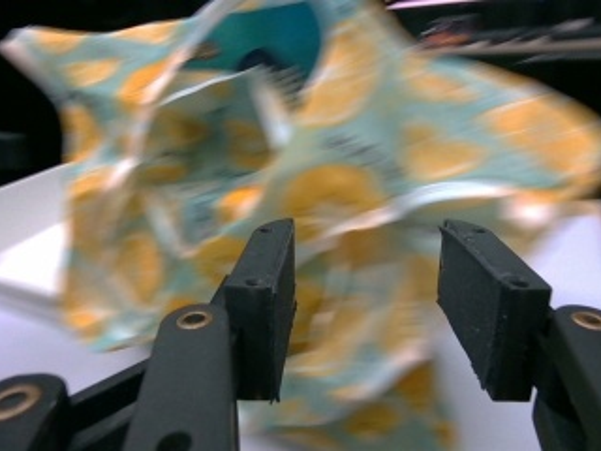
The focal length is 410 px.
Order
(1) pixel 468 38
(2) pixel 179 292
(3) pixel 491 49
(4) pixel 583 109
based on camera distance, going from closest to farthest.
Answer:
1. (2) pixel 179 292
2. (4) pixel 583 109
3. (3) pixel 491 49
4. (1) pixel 468 38

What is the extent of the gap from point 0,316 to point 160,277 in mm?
324

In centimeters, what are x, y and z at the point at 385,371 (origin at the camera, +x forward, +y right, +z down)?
(16.3, 3.5, 5.9)

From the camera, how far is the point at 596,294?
33.7cm

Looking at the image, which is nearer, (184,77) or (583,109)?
(184,77)

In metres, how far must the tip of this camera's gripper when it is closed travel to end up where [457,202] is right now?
0.051

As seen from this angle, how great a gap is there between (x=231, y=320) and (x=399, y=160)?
115 millimetres

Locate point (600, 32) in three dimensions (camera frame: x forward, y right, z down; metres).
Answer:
(1.146, 0.898, -0.579)

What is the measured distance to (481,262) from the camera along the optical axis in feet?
0.250

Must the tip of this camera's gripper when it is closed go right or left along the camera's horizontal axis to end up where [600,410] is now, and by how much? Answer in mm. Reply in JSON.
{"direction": "right", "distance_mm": 19}

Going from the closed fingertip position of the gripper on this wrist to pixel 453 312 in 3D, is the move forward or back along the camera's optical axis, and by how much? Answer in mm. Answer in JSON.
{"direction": "back", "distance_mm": 20}

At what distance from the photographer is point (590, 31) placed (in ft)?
3.889

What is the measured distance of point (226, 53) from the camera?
0.882 ft

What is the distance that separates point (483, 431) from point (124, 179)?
0.873ft

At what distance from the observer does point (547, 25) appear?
5.075 ft

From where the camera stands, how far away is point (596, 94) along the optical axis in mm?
803

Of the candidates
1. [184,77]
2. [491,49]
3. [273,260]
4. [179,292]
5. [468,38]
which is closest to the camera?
[273,260]

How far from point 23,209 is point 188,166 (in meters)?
0.458

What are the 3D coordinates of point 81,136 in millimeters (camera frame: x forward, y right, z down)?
(263, -135, -55)

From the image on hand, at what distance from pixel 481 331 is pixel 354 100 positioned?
0.370ft

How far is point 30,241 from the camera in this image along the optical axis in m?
0.600

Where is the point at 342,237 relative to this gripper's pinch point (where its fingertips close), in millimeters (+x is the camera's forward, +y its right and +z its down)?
(53, -1, -1)

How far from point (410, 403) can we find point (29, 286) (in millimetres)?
412

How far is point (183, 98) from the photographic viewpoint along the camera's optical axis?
0.246 m

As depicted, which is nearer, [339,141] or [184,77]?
[339,141]

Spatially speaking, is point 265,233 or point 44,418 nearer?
point 44,418

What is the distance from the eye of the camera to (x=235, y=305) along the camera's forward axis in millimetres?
73
